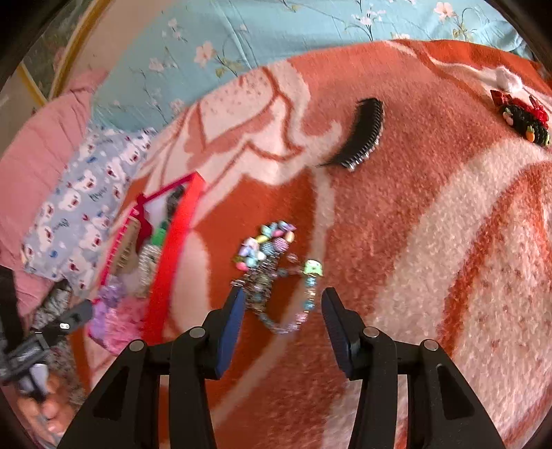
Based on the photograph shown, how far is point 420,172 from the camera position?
0.15 metres

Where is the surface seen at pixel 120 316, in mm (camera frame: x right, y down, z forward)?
(-177, 88, 177)

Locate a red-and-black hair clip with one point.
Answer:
(524, 121)

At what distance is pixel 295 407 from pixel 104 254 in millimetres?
544

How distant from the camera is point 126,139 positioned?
481mm

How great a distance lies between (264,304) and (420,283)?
0.413 ft

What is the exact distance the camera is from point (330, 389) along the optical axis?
0.10m

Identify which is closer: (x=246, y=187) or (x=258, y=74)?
(x=246, y=187)

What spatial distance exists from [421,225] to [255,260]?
15.2 centimetres

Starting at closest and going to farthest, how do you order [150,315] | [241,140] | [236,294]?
[236,294] < [150,315] < [241,140]

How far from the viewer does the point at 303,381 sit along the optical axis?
4.29 inches

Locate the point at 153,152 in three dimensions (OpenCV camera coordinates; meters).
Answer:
(-0.369, -0.250, 0.508)

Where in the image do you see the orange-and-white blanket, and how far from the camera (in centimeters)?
(448, 241), 11.1 centimeters

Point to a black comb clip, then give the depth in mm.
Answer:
(362, 135), 208 mm

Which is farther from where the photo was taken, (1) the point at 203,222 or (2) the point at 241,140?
(2) the point at 241,140

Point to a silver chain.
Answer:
[272,276]

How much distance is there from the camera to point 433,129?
0.520 feet

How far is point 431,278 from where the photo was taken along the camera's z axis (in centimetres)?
10.6

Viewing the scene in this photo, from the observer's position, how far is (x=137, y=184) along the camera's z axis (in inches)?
19.06

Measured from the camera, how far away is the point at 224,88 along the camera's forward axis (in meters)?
0.38

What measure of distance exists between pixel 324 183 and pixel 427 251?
12.9 cm
